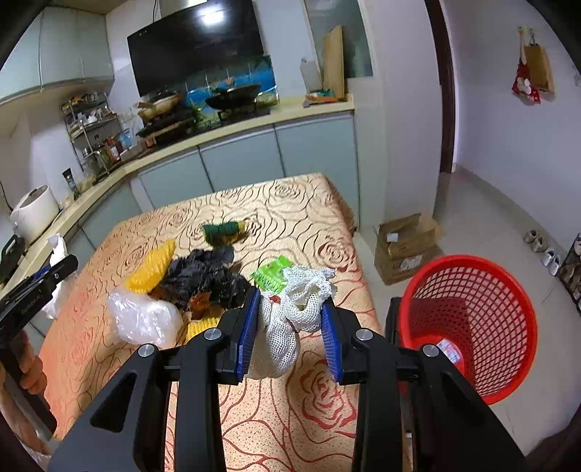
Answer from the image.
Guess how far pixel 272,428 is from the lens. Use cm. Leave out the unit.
14.2

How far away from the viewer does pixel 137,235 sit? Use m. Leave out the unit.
0.468

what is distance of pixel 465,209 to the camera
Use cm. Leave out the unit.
130.5

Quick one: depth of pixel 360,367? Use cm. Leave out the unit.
6.3

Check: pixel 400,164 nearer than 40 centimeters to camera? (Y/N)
N

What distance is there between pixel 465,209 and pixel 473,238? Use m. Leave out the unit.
0.361

